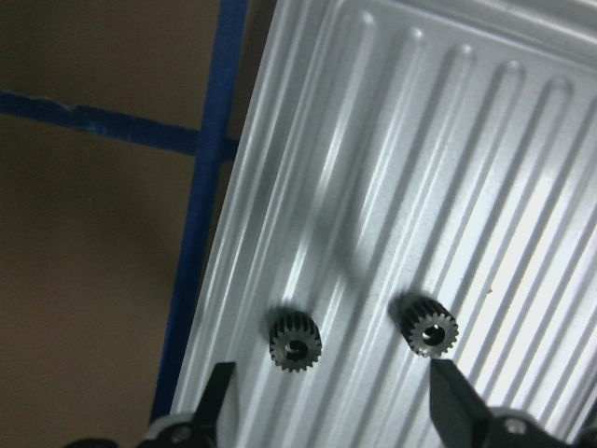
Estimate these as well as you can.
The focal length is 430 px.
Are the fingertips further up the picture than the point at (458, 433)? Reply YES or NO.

YES

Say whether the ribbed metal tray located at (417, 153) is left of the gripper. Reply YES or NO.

NO

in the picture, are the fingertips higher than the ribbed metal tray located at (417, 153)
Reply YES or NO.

NO

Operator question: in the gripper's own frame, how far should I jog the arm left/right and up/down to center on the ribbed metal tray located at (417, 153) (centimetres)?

right by 3.4 cm; up by 8.4 cm

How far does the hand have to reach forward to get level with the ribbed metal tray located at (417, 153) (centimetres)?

roughly 2.1 cm

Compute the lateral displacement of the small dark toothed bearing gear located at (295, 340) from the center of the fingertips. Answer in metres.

left by 0.014 m

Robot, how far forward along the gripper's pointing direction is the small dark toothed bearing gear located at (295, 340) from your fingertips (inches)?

roughly 0.7 in

